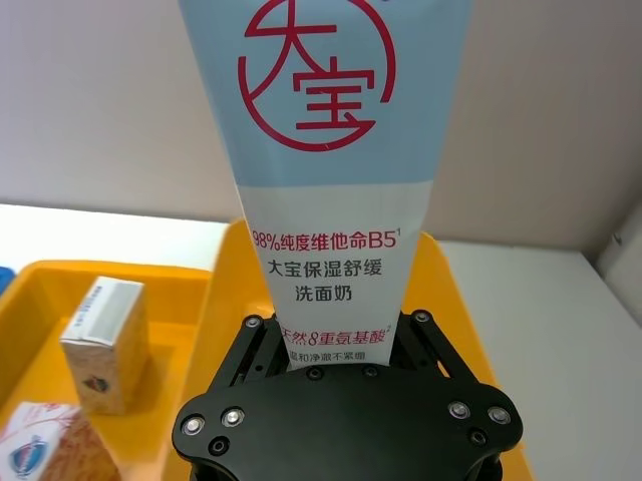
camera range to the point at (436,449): 9.7 centimetres.
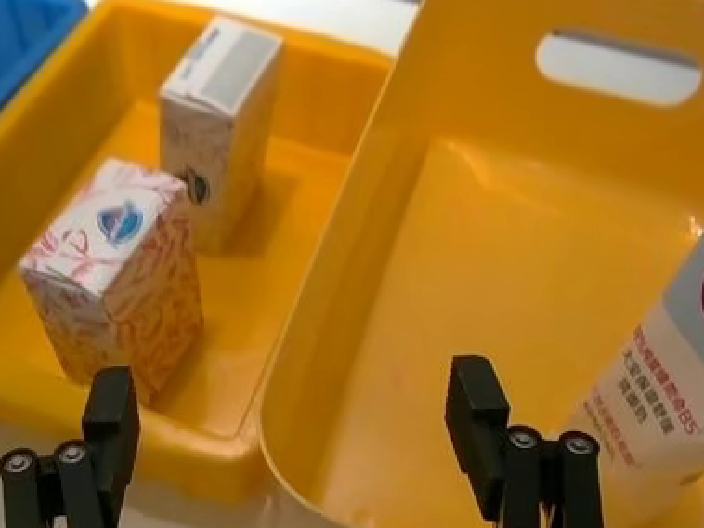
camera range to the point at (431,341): 37.3 centimetres.
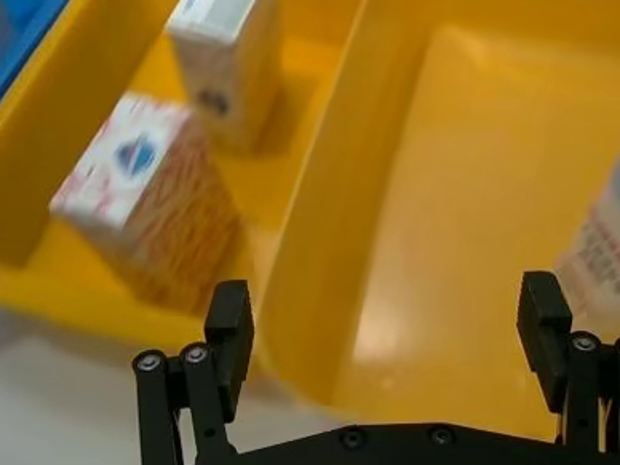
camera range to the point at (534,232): 35.2 centimetres.
